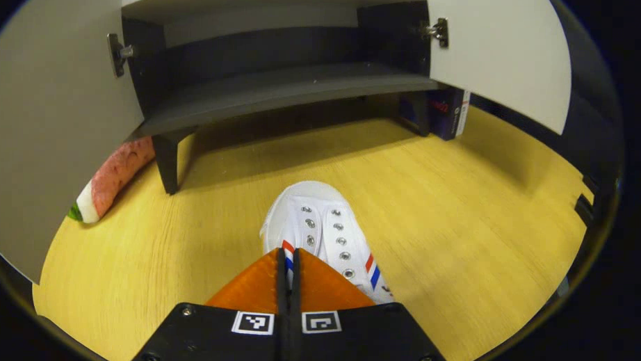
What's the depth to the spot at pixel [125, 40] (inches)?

approx. 4.9 in

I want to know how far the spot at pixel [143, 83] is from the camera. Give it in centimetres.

approx. 19.8 cm

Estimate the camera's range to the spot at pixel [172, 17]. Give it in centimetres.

approx. 22.3 cm

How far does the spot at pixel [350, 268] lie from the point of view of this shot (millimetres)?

approx. 144 mm

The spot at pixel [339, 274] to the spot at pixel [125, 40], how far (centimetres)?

approx. 32.9 cm

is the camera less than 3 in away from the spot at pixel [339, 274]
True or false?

false

